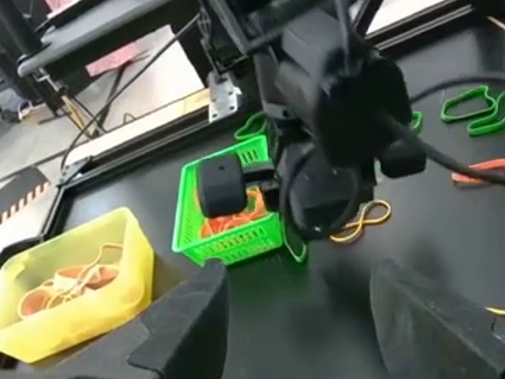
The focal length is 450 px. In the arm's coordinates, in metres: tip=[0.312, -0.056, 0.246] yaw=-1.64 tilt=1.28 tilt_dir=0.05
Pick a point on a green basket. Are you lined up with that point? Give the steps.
Green basket: pixel (251, 238)
Where the gripper would land if lowered straight down: below the picture
Gap right in the picture ~ -0.108 m
Gap up in the picture ~ 0.267 m
Picture right, in the arm's axes = (cos(yaw), sin(yaw)) = (cos(-1.64), sin(-1.64)) = (-0.069, -0.998)
Picture up, in the arm's axes = (-sin(yaw), cos(yaw)) = (0.998, -0.069)
Move = gap right * picture right + gap up * picture up = -0.108 * (-0.069, -0.998) + 0.267 * (0.998, -0.069) = (0.274, 0.089) m
Goal = tip + move = (0.312, -0.056) + (0.274, 0.089) = (0.586, 0.033) m
Distance to move = sqrt(0.274**2 + 0.089**2) = 0.288 m
Lined up (within 0.02 m)? 0.288 >= 0.02, so no
